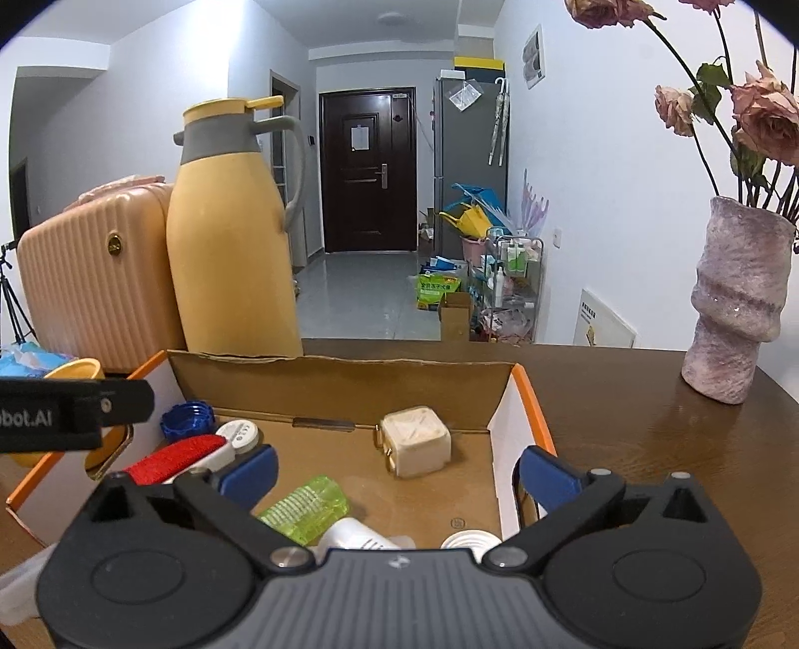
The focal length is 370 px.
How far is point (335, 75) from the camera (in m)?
3.48
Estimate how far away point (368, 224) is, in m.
4.32
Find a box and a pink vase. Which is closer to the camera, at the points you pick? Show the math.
Box: at (456, 305), depth: about 205.4 cm
Pink vase: at (717, 366), depth: about 32.7 cm
Depths: 32.7 < 205.4
Closer: pink vase
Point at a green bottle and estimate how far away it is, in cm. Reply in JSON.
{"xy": [312, 507], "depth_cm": 20.5}
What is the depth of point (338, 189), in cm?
415.2
